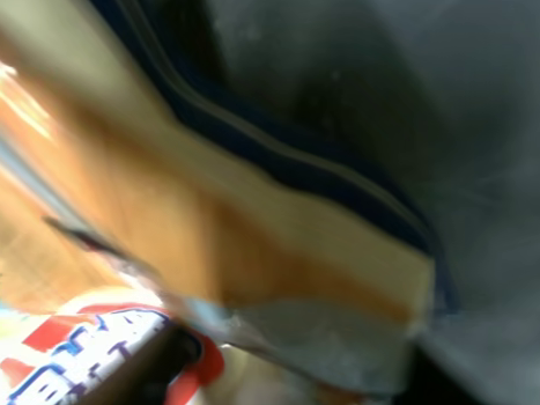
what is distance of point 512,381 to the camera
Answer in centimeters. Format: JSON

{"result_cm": 15.3}

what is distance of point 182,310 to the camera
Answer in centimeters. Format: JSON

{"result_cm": 10.0}

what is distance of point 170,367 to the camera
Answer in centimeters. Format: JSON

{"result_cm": 7.8}

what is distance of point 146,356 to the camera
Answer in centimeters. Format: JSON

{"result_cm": 7.1}

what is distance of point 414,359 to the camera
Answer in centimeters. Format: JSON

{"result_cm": 6.9}

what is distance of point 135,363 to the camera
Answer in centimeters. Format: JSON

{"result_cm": 6.9}

